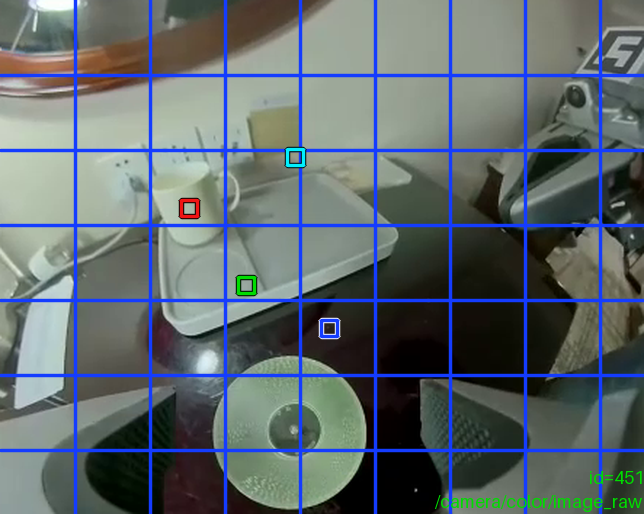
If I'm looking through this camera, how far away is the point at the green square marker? 24.4 centimetres
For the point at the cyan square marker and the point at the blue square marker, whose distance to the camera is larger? the point at the cyan square marker
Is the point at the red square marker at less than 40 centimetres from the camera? yes
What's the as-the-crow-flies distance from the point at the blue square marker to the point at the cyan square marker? 38.2 centimetres
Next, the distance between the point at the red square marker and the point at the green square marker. 12.1 centimetres
